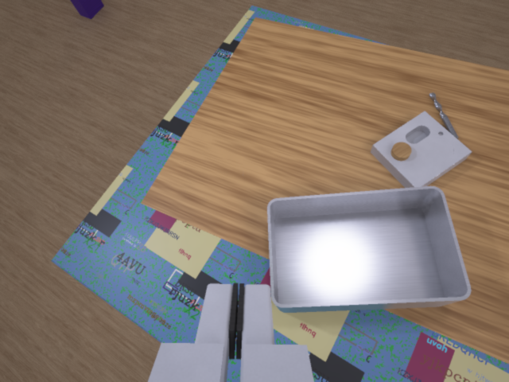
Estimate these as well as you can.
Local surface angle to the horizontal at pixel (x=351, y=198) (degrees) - 89 degrees
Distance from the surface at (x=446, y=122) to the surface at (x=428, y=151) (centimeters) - 6 centimeters
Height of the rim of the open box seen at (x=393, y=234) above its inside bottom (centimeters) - 6 centimeters
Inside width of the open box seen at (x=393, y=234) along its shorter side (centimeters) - 11 centimeters
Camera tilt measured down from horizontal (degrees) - 64 degrees
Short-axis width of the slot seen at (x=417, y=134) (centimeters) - 2 centimeters
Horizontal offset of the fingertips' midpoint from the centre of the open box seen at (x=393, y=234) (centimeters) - 12 centimeters
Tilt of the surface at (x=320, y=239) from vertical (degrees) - 90 degrees
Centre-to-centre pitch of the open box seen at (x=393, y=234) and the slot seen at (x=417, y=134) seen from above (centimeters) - 18 centimeters
